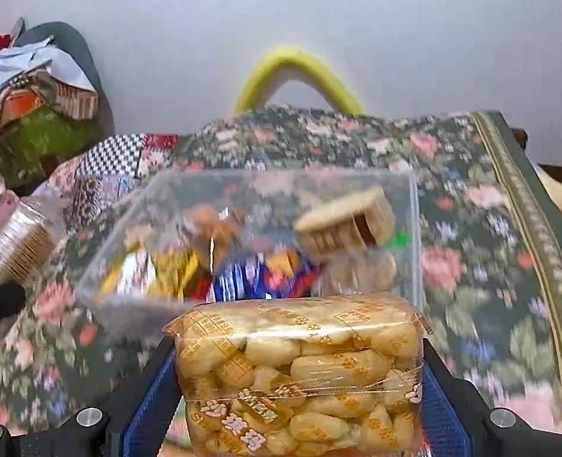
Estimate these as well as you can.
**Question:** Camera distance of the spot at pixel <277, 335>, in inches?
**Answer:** 3.9 inches or so.

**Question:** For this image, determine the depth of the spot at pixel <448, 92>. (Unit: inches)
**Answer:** Looks like 50.1 inches.

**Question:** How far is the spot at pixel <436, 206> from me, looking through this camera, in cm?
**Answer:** Somewhere near 38.8 centimetres.

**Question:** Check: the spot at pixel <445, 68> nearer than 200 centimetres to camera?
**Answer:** yes

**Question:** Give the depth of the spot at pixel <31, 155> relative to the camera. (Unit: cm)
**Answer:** The spot at pixel <31, 155> sits about 127.6 centimetres away.

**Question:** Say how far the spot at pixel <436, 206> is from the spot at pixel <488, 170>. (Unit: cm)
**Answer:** The distance is about 12.1 centimetres.

